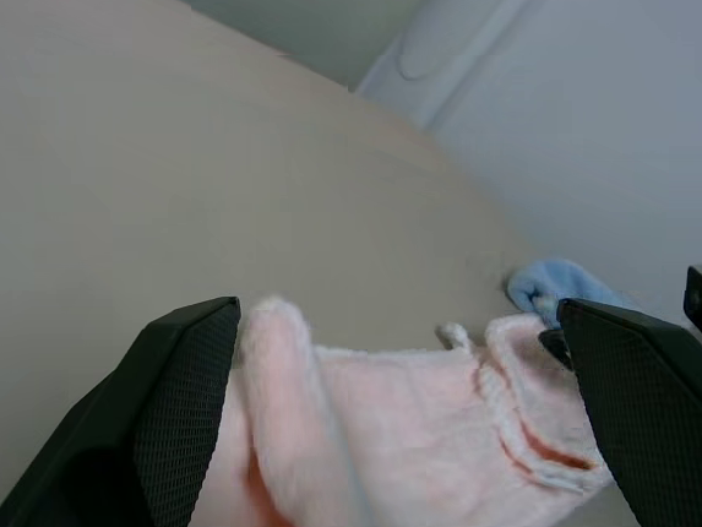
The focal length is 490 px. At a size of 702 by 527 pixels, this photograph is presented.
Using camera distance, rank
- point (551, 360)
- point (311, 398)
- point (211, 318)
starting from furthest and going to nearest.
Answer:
point (551, 360) → point (311, 398) → point (211, 318)

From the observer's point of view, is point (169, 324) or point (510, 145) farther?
point (510, 145)

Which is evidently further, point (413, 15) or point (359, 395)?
point (413, 15)

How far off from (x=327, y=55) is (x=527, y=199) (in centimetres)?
44.4

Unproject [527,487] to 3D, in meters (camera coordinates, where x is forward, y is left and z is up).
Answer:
(0.267, -0.099, -0.125)

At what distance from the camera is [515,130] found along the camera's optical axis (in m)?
0.85

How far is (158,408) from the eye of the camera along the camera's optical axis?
65mm

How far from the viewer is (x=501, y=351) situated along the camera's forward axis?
1.148 ft

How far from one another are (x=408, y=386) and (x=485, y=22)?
79.0 centimetres

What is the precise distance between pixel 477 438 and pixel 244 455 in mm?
153

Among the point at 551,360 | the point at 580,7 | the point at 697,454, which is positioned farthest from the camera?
the point at 580,7

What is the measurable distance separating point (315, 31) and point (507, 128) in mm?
376

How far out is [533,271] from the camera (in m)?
0.52

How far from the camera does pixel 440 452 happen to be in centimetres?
25.0

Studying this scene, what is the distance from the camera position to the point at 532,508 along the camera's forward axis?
0.26 metres

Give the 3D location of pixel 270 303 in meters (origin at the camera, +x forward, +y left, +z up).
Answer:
(0.240, 0.040, -0.020)

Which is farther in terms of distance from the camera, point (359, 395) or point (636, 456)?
point (359, 395)

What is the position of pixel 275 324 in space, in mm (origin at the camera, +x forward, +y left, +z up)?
(223, 35, -28)

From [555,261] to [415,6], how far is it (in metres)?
0.62

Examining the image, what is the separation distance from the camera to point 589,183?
81.7cm

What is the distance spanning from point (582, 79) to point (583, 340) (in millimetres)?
862

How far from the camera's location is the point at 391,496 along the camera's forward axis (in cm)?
20.9

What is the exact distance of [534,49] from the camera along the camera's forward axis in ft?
2.74
